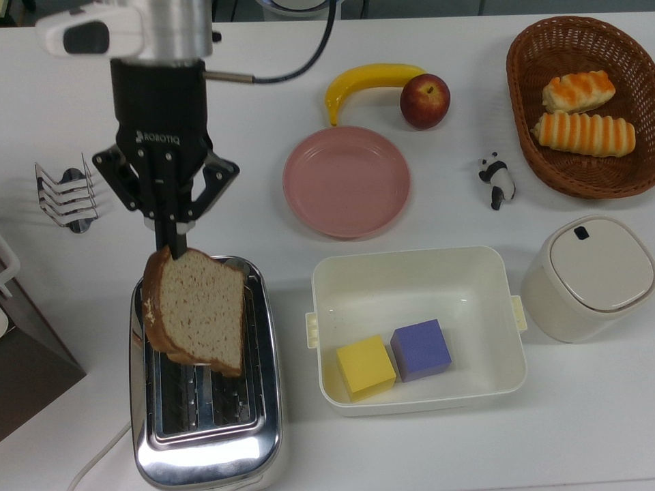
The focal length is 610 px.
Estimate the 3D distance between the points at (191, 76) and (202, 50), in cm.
2.2
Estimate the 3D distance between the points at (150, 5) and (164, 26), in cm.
1.7
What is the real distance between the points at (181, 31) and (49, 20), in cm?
9.0
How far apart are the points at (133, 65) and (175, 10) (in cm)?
8.2
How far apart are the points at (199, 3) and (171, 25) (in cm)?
2.9
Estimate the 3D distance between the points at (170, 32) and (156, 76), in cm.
3.5
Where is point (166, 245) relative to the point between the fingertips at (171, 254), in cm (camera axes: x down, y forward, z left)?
-0.8, -0.6, 0.3
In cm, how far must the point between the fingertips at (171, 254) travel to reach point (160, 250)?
1.4
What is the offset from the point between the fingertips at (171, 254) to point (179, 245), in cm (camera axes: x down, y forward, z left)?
-0.8, -1.4, -1.2
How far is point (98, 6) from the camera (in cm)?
43.8
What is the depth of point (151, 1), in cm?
44.0
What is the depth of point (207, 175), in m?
0.519
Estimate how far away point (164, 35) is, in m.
0.452
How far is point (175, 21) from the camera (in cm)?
45.2
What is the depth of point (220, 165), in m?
0.518
